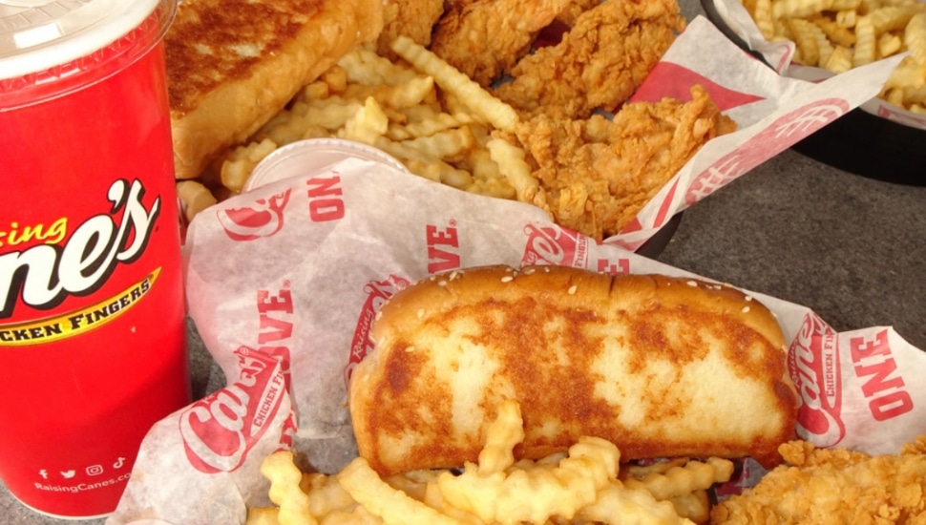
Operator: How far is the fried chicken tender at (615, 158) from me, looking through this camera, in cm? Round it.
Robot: Close to 47 cm.
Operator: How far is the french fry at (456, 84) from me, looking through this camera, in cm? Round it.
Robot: Close to 50 cm.
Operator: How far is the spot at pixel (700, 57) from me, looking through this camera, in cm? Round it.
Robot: Close to 52 cm.
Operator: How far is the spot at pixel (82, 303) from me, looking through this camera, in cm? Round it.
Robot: Close to 36 cm.
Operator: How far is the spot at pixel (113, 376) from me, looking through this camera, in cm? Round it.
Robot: Close to 38 cm.
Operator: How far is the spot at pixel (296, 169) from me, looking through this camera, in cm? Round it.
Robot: Close to 45 cm.
